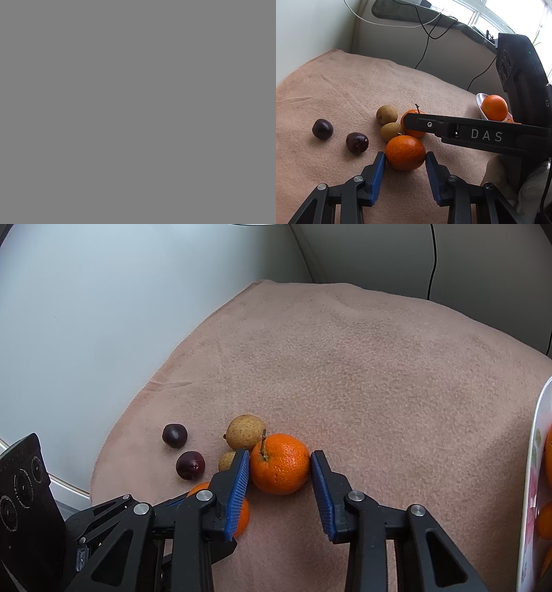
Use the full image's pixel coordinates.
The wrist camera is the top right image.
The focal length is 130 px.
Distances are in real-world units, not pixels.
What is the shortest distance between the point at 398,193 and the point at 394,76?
21.9 centimetres

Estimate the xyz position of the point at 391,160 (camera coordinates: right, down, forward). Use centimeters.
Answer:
(-2.1, 4.4, 10.7)

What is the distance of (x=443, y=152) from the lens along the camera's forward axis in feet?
0.53

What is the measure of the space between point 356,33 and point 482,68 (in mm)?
510

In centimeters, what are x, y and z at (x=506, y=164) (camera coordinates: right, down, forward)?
(7.7, 4.0, 7.6)

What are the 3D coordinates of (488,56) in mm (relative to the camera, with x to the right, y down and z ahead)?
(303, -231, 409)

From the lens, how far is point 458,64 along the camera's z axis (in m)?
0.44

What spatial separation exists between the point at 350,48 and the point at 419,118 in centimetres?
45.0

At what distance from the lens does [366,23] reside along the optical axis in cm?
34.3

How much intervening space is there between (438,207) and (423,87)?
0.22 meters

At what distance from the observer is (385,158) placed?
11.3cm

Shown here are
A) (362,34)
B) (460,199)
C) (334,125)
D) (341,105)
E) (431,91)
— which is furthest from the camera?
(362,34)

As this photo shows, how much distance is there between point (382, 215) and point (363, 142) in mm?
75

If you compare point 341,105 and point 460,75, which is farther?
point 460,75

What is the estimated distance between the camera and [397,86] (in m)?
0.23

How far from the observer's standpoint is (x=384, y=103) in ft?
0.62

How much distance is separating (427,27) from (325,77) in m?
0.35

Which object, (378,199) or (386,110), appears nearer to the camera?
(378,199)

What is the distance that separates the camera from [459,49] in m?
0.40

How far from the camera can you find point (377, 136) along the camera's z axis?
5.63 inches

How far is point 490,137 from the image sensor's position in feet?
0.21

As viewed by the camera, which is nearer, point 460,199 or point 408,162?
point 460,199

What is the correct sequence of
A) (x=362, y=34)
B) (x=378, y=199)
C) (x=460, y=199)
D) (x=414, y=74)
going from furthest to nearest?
(x=362, y=34)
(x=414, y=74)
(x=378, y=199)
(x=460, y=199)
